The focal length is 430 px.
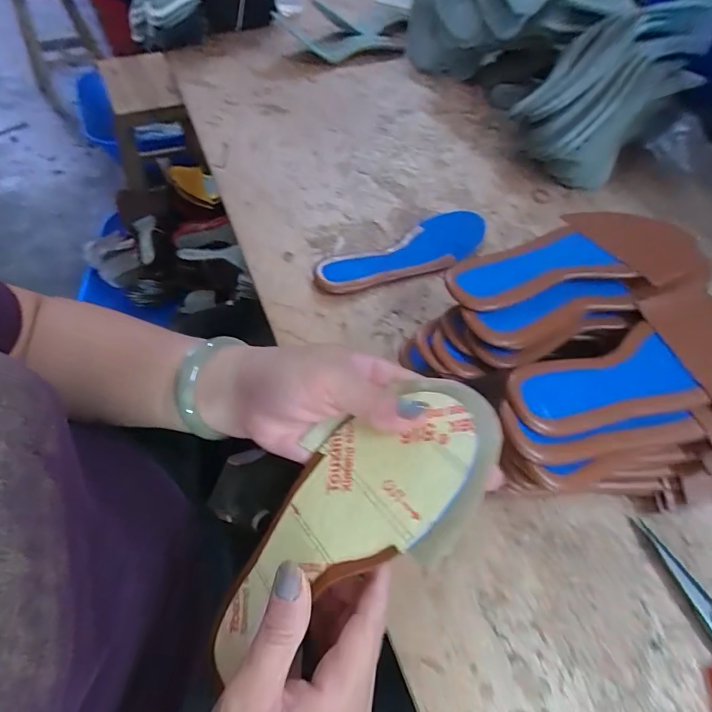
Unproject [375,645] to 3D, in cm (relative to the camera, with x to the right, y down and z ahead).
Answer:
(0.9, 14.0, 20.8)

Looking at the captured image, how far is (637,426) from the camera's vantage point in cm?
29.8

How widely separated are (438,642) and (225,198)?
1.649 feet

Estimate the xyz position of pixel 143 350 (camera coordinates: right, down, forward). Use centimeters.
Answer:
(-15.4, -0.4, 31.2)

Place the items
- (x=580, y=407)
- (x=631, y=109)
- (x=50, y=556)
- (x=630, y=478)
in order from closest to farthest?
(x=50, y=556) → (x=580, y=407) → (x=630, y=478) → (x=631, y=109)

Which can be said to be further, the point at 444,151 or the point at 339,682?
the point at 444,151

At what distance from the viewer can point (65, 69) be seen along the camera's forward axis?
204.8cm

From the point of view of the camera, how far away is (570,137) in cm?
54.4

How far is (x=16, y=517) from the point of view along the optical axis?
18.2 centimetres

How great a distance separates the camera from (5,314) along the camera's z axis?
0.29 meters

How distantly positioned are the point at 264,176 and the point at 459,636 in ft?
1.77

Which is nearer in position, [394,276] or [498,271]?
[498,271]

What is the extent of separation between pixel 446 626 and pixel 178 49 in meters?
0.94

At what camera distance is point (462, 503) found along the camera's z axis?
20.9 centimetres

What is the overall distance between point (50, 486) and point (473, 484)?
0.20 m

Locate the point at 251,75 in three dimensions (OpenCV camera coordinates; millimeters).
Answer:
(-181, -485, 744)

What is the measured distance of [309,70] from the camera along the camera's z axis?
0.75m

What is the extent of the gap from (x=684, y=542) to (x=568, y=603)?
111 millimetres

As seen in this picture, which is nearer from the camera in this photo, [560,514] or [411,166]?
[560,514]

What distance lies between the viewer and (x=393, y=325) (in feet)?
1.43

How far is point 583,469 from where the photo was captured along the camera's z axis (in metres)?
0.27

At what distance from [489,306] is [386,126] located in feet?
1.45

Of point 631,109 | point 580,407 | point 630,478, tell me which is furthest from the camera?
point 631,109
